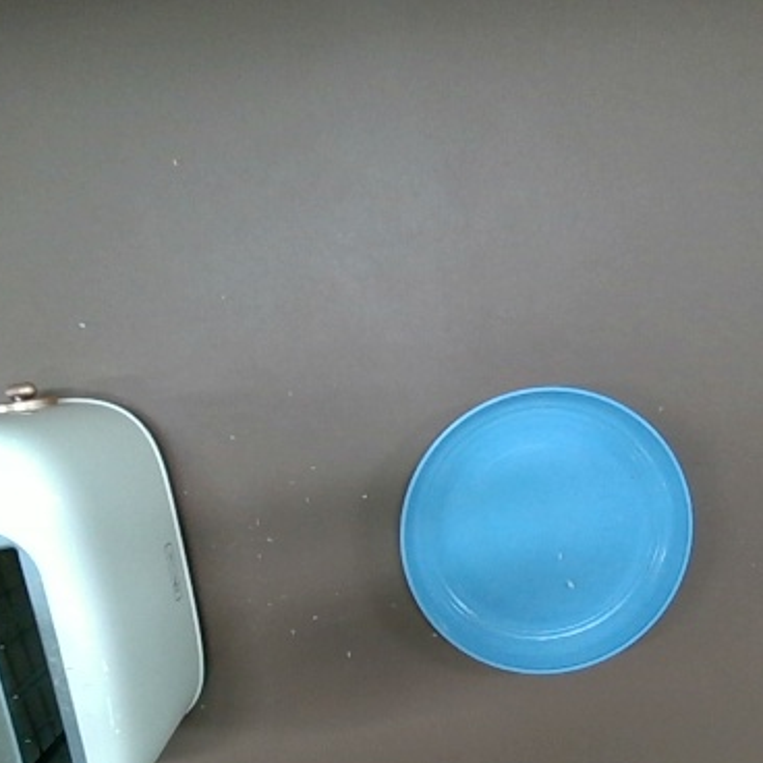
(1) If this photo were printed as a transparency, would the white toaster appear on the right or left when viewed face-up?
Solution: Left
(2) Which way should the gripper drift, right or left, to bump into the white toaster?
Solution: Left
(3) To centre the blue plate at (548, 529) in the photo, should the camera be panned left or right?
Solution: Right
